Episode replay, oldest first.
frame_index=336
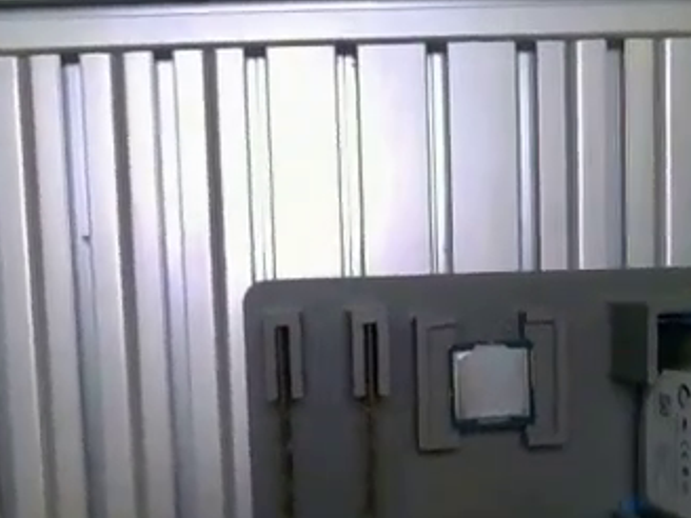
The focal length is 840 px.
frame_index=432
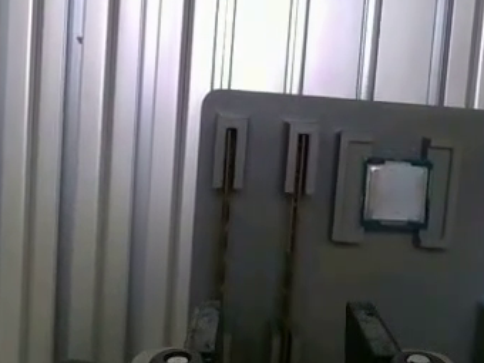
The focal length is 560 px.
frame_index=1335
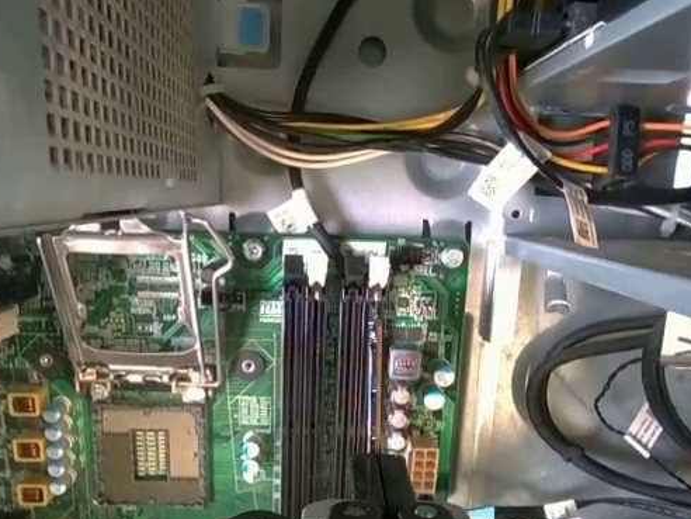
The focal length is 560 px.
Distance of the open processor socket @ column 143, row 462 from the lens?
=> 214 mm
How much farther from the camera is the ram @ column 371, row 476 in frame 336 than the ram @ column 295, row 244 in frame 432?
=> 64 mm
